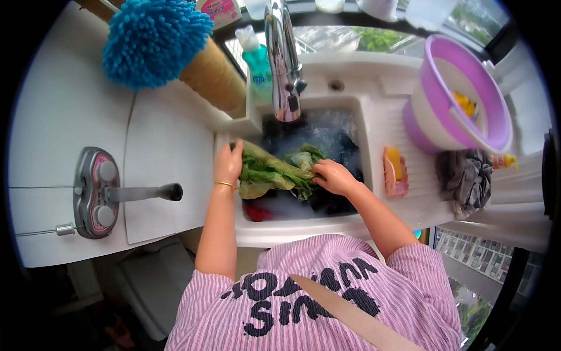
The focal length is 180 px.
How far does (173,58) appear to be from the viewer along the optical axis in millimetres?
194

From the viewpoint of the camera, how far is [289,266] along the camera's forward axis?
0.343 metres

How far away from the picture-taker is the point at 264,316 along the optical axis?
18.0cm

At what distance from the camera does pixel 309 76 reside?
55.9 centimetres

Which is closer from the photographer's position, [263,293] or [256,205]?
[263,293]

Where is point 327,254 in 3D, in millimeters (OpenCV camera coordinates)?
(89, 158, 329)

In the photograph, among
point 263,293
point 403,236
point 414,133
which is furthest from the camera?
point 414,133

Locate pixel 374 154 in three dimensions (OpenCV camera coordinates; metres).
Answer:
(0.289, -0.067, 0.514)

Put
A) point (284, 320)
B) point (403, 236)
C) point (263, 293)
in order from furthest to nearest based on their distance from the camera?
point (403, 236) → point (263, 293) → point (284, 320)

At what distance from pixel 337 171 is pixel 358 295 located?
1.151 feet

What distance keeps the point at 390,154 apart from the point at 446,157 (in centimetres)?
25.2

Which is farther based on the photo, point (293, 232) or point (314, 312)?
point (293, 232)

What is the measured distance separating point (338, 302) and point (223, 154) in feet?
1.252

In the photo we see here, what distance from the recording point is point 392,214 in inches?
14.50

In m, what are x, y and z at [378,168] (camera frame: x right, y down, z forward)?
(0.299, -0.022, 0.509)

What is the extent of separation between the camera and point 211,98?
0.432 metres

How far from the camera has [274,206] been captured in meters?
0.609

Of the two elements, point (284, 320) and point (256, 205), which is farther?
point (256, 205)

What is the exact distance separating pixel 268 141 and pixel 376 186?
1.310 ft

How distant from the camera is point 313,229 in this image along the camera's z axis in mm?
564

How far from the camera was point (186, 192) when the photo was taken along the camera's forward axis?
41.8 centimetres

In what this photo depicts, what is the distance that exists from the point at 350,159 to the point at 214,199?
455mm

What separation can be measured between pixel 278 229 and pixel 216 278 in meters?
0.292
